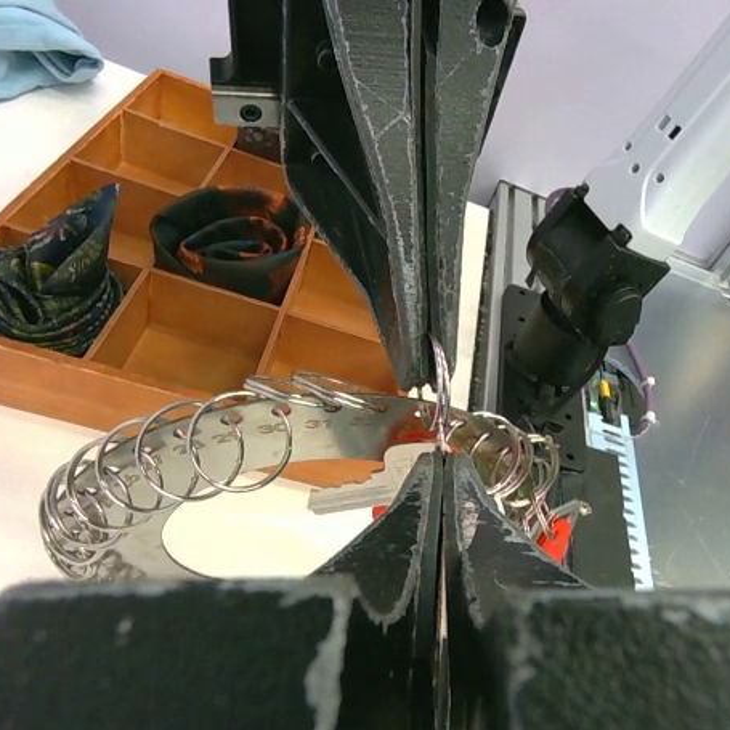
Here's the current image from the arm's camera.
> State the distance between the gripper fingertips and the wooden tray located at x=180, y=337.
Roughly 31.4 centimeters.
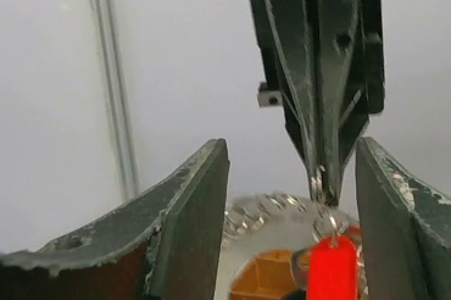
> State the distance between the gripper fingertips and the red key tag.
Roughly 7.6 centimeters.
